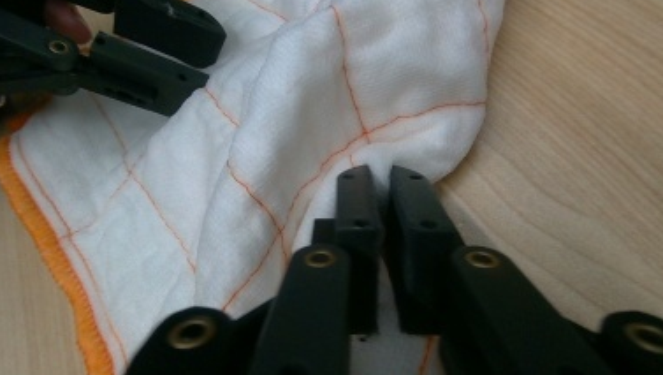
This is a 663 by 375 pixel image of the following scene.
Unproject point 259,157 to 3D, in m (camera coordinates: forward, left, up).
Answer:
(0.094, 0.018, 0.007)

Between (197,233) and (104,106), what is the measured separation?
0.103 metres

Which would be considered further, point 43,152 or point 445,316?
point 43,152

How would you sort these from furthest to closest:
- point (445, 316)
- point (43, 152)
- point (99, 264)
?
point (43, 152)
point (99, 264)
point (445, 316)

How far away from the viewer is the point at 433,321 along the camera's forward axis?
0.079 m

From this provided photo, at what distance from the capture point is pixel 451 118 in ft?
0.334

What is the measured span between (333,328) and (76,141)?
0.166 meters

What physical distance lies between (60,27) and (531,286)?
0.604ft

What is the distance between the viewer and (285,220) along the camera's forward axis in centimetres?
9.8

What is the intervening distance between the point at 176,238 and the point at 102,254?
0.105ft

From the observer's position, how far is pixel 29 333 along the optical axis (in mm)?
134

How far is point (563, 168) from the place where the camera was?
0.109 meters

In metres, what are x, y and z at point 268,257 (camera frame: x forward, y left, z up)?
(0.095, 0.015, -0.017)

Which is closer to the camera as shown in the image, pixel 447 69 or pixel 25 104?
pixel 447 69

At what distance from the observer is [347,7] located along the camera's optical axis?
102 mm

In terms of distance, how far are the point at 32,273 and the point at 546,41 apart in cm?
20.6

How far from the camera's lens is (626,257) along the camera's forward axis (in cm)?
9.5

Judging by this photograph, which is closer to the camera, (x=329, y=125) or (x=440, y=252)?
(x=440, y=252)

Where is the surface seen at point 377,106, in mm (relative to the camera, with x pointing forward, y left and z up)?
(105, -13, 22)

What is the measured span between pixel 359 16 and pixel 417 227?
0.203 feet

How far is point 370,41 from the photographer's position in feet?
0.340

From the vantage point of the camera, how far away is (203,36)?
0.519 feet

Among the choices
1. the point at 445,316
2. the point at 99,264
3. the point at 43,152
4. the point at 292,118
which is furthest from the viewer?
the point at 43,152
